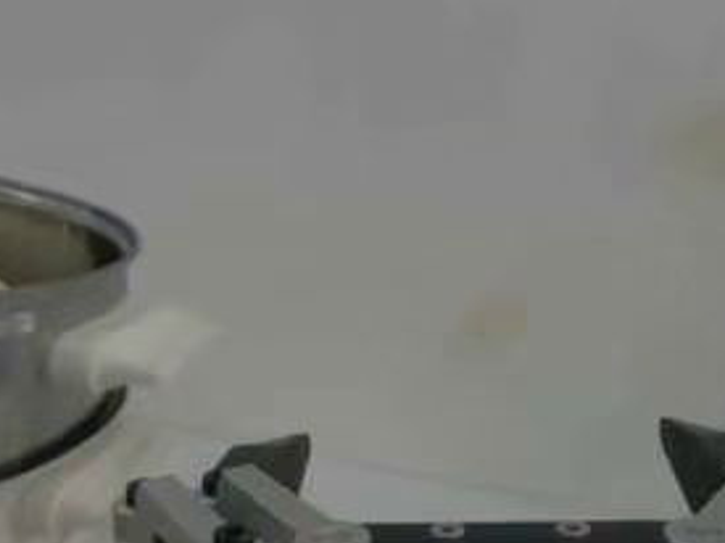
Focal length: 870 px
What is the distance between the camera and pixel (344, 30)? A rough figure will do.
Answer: about 69 centimetres
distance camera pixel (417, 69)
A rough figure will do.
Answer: about 68 centimetres
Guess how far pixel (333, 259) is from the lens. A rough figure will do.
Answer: about 71 centimetres
